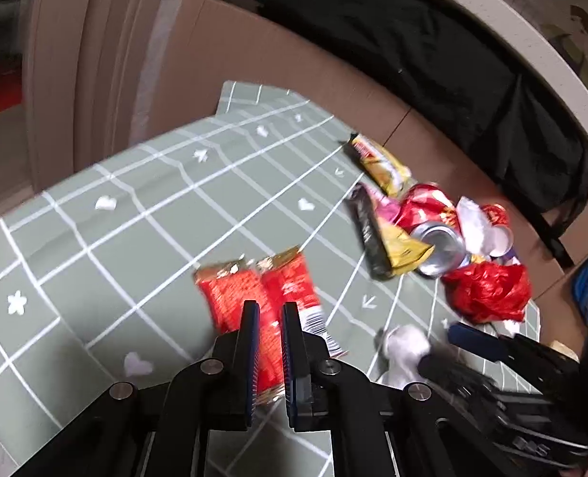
The camera's distance to point (x=476, y=34) is greater than its distance to the red snack wrapper at pixel (x=262, y=291) by 11 centimeters.
The green checked tablecloth at pixel (x=124, y=238) lies at roughly 16 centimeters from the camera.
Looking at point (x=260, y=179) and point (x=176, y=385), the camera sits closer to point (x=176, y=385).
